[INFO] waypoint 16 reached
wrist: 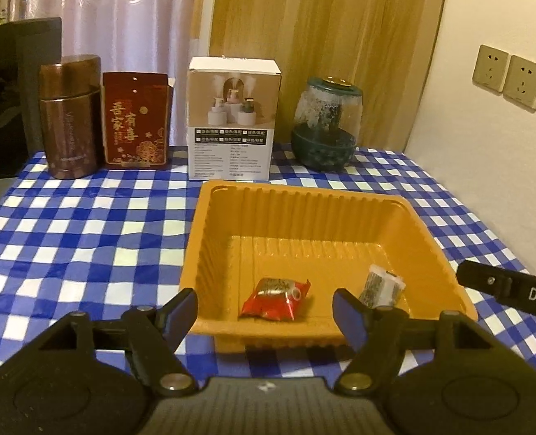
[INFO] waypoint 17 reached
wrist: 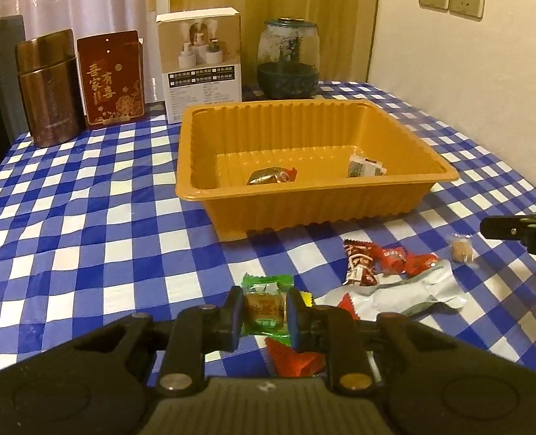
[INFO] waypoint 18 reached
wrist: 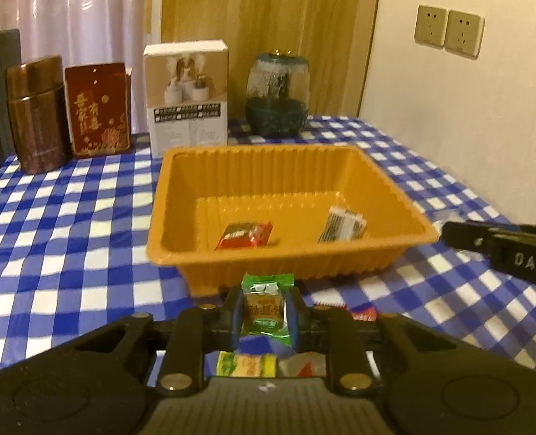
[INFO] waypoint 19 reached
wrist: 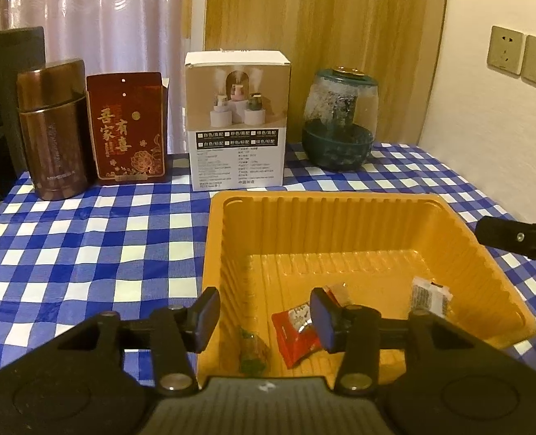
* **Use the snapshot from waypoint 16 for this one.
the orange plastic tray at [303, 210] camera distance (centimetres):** 38.3
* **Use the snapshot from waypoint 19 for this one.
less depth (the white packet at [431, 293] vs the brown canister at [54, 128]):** white packet
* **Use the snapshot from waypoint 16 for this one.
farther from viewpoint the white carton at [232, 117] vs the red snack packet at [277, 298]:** white carton
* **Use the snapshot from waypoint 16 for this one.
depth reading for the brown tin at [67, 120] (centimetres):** 38.1
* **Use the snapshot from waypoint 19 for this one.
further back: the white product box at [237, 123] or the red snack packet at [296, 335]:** white product box
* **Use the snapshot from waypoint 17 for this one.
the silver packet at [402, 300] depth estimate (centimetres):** 20.6
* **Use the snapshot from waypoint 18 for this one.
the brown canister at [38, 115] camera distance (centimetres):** 37.3
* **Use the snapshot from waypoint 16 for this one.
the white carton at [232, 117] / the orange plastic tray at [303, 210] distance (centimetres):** 17.8
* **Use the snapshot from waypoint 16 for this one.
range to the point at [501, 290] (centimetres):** 13.6
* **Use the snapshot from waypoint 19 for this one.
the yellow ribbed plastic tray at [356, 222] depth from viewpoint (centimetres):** 33.0
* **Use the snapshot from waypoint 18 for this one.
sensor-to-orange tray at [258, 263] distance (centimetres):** 25.7
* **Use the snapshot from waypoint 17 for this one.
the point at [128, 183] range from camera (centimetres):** 34.5
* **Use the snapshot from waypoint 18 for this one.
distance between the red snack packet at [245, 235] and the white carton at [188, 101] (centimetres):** 27.5
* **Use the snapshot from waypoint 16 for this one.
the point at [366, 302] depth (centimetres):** 29.9
